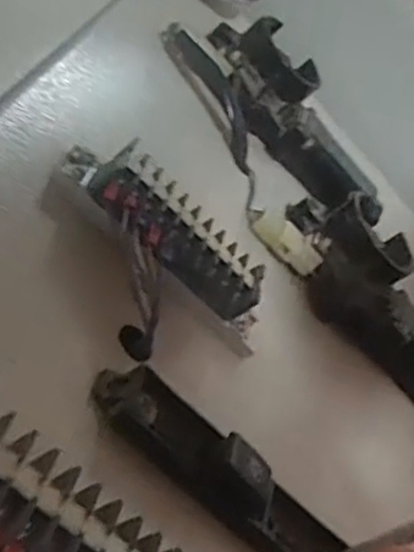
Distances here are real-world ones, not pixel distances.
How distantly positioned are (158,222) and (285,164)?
21.8cm

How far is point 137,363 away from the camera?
0.946 ft

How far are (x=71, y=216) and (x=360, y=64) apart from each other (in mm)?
396

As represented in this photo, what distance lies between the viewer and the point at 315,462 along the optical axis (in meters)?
0.35

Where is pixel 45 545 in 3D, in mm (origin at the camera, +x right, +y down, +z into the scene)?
(-42, 70, 186)

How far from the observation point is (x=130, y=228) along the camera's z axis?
0.31m

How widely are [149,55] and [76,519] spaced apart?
333mm

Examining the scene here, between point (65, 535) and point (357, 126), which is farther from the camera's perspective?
point (357, 126)

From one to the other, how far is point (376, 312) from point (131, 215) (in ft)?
0.64

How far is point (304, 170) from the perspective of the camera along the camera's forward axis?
0.51 m

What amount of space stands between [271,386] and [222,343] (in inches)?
1.52

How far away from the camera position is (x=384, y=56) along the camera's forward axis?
0.64 meters

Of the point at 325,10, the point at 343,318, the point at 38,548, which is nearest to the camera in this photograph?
the point at 38,548

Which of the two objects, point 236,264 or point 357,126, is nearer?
point 236,264

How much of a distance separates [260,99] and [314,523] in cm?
29.1

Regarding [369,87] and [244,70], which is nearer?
[244,70]

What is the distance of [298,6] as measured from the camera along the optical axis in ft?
1.97

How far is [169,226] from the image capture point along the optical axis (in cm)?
31.8

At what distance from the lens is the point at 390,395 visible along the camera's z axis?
456mm

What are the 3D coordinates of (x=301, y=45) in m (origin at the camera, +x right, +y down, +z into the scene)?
(0.076, -0.186, 0.612)

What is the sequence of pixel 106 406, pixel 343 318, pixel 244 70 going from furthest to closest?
1. pixel 244 70
2. pixel 343 318
3. pixel 106 406

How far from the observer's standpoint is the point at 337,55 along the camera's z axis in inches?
24.10

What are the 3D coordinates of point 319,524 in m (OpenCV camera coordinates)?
(0.047, 0.105, 0.306)
